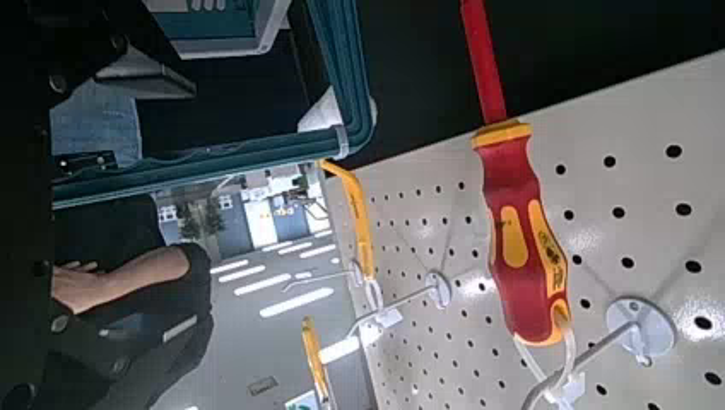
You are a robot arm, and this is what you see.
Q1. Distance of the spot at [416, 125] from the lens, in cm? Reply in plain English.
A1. Somewhere near 38.2 centimetres.

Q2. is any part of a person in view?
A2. Yes, an arm on the left.

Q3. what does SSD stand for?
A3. Solid-state drive.

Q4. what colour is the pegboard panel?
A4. The pegboard is a light grey or off-white.

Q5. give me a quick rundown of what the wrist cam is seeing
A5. A tilted view of a light perforated pegboard with a red and yellow screwdriver hanging from a hook, and some yellow items hanging further along. On the left there's a bare forearm, dark clothing and a teal frame. Behind that is a room with rows of bright ceiling lights.

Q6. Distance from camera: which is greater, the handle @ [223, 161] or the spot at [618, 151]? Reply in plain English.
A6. The farther one is the spot at [618, 151].

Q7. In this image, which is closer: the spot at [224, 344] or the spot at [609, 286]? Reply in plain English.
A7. Should be the spot at [609, 286].

